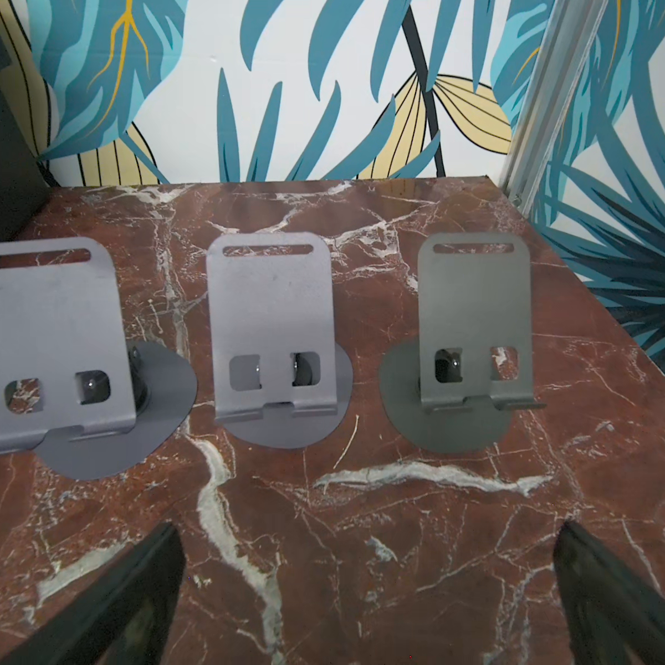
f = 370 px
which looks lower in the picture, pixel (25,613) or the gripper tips pixel (25,613)
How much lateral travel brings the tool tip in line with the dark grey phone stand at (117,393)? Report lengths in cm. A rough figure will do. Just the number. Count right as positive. -11
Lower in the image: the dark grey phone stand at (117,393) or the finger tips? the finger tips
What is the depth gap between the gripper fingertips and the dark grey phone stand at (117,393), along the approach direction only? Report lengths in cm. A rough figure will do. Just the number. 8
